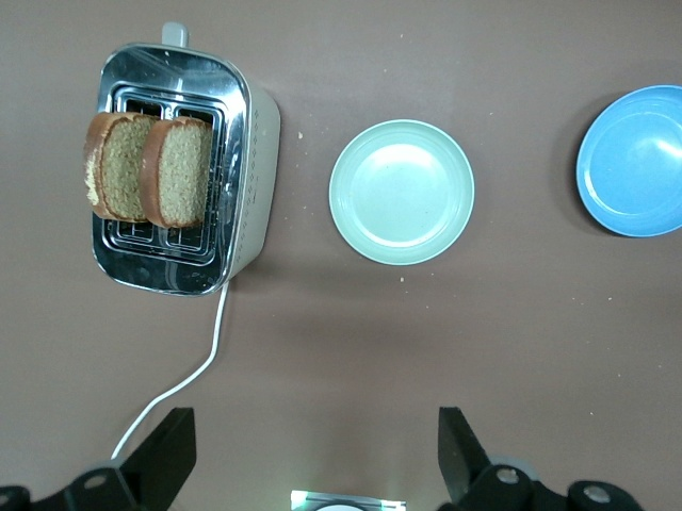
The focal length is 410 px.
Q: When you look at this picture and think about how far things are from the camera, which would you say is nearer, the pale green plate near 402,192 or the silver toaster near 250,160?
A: the silver toaster
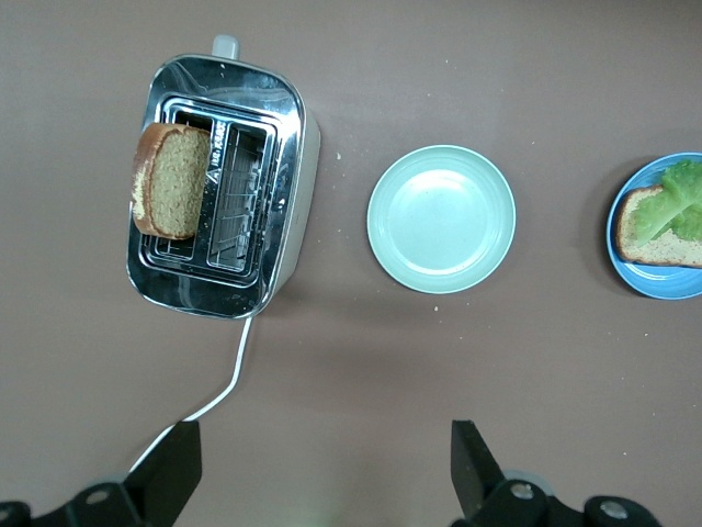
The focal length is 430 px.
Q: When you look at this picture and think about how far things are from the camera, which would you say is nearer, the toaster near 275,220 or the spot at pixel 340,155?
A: the toaster near 275,220
